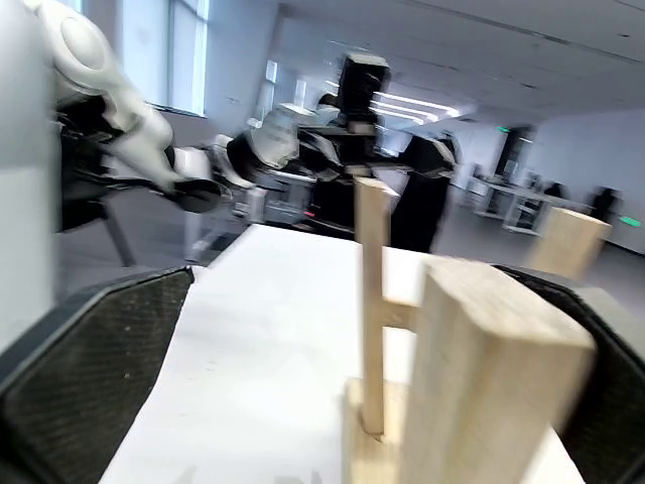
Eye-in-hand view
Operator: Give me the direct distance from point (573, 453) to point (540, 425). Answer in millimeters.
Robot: 9 mm
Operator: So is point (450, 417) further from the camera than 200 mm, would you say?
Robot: No
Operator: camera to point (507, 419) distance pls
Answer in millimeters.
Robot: 68 mm
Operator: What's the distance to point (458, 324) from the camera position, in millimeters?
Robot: 69 mm
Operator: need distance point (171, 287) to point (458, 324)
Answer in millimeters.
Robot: 74 mm
